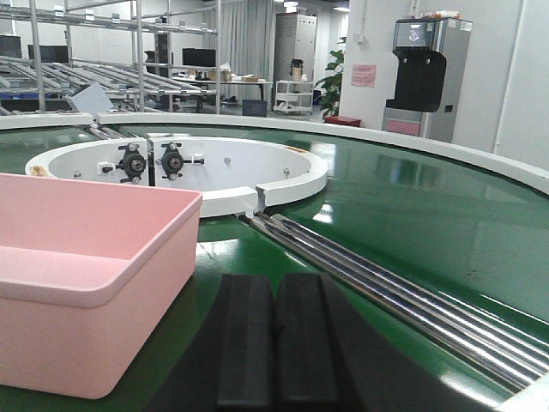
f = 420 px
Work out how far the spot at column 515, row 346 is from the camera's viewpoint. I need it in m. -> roughly 0.416 m
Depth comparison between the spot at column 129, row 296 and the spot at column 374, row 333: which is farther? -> the spot at column 129, row 296
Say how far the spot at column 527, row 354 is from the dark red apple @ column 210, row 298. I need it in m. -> not found
